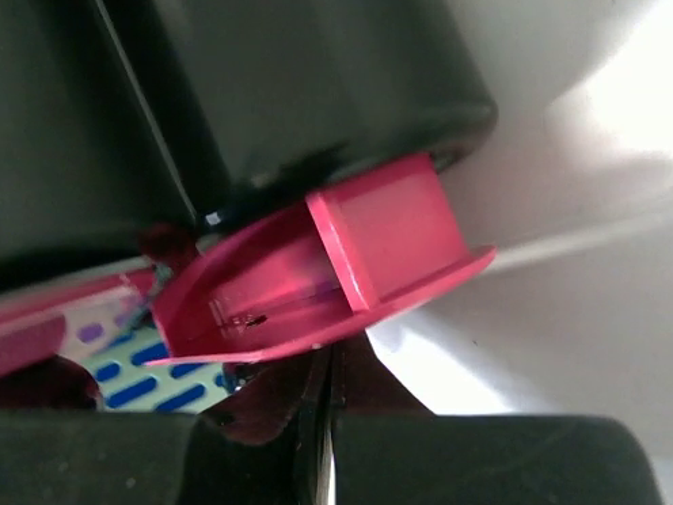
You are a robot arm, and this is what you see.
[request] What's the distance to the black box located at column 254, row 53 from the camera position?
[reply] 64 mm
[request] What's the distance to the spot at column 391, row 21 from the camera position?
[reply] 66 mm
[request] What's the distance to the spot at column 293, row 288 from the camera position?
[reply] 121 mm
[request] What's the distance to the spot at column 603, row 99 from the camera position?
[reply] 85 mm
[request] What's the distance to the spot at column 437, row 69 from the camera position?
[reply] 69 mm
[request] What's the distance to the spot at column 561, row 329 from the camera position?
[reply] 108 mm
